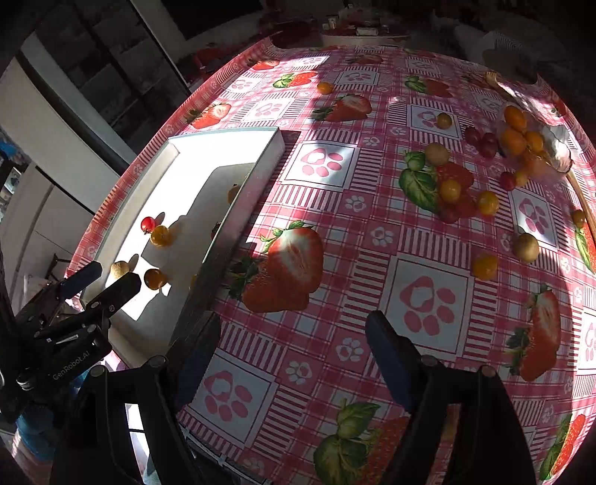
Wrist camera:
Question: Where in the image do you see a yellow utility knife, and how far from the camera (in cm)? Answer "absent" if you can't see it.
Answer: absent

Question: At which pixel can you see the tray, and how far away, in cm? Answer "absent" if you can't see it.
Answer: [266, 156], 22 centimetres

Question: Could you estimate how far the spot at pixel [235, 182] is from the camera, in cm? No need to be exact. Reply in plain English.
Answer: I'd estimate 25 centimetres.

